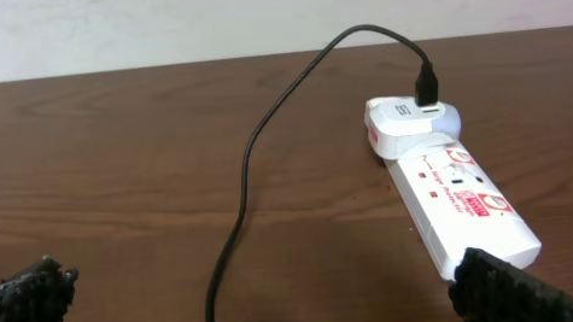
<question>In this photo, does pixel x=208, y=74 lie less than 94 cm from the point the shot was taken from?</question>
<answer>Yes</answer>
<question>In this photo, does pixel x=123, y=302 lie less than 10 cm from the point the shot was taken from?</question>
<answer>No</answer>
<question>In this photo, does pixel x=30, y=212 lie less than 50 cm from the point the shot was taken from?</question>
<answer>Yes</answer>
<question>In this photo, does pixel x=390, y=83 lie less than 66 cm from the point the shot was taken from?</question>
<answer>Yes</answer>
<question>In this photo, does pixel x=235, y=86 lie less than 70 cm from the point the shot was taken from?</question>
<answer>Yes</answer>
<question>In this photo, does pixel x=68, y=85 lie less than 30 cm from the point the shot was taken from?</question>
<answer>No</answer>
